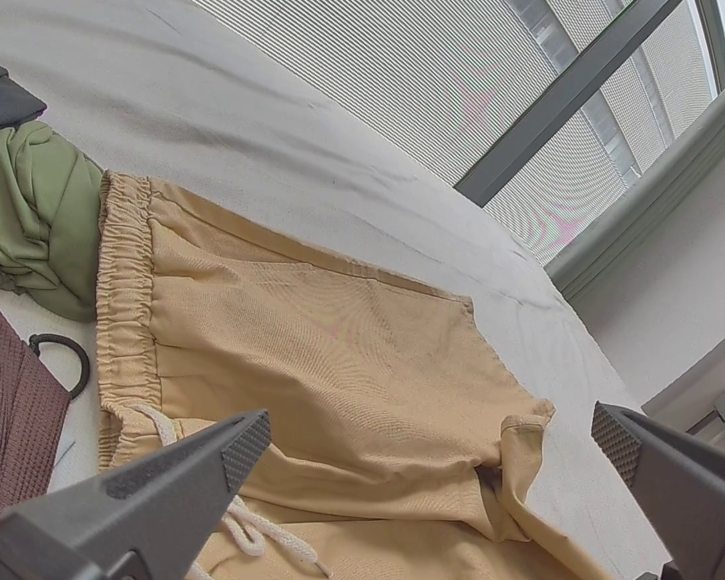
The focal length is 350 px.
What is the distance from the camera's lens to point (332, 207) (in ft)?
1.529

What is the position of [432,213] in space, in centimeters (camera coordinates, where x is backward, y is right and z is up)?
(-79.2, 16.3, 17.9)

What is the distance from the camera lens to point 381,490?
0.197 m

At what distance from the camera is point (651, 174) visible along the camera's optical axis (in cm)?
134.7

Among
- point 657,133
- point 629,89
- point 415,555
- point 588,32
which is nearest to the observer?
point 415,555

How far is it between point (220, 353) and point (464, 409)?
272mm

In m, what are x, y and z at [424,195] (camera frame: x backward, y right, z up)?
(-0.878, 0.161, 0.247)

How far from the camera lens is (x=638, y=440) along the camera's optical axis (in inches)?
2.50

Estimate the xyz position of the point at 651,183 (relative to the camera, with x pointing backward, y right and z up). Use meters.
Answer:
(-1.356, 1.496, 0.521)

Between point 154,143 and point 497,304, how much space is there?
0.605 metres

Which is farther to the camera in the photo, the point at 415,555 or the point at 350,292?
the point at 350,292

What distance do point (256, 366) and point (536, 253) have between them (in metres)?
1.851

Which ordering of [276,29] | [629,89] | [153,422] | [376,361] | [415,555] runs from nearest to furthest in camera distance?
[153,422] → [415,555] → [376,361] → [276,29] → [629,89]

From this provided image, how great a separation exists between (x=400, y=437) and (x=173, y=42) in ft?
2.112

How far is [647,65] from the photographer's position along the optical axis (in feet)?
3.375

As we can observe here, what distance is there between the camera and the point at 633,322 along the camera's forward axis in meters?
1.625

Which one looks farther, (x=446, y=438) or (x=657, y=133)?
(x=657, y=133)

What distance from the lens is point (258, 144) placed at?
0.438 m

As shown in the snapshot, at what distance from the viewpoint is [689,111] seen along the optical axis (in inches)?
47.67

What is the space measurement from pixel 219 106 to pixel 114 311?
38.7cm

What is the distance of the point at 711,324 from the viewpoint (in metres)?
1.272

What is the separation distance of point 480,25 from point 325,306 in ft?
4.047

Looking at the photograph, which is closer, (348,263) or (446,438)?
(446,438)
